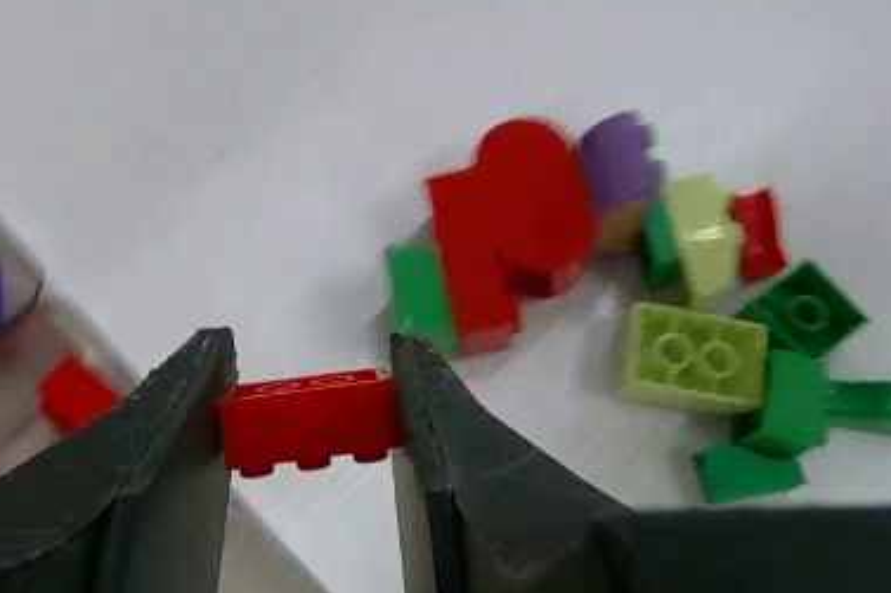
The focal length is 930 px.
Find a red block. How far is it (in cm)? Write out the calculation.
Location: (303, 421)
Opposite edges: (304, 379), (315, 468)
Span in pixels = sqrt((315 - 304)**2 + (468 - 379)**2) = 90 px
Physical span ~ 1.2 cm
Depth = focal length * physical span / span in pixels = 930 * 1.2 / 90 = 12.4 cm
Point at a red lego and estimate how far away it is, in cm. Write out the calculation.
Location: (755, 209)
Opposite edges: (749, 195), (766, 278)
Span in pixels = sqrt((766 - 749)**2 + (278 - 195)**2) = 85 px
Physical span ~ 3.4 cm
Depth = focal length * physical span / span in pixels = 930 * 3.4 / 85 = 37.2 cm
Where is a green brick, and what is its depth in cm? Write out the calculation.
Location: (698, 362)
Opposite edges: (628, 348), (763, 373)
Span in pixels = sqrt((763 - 628)**2 + (373 - 348)**2) = 137 px
Physical span ~ 4.9 cm
Depth = focal length * physical span / span in pixels = 930 * 4.9 / 137 = 33.3 cm
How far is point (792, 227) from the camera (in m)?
0.377
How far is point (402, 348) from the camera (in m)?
0.133
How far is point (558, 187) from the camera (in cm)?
33.8
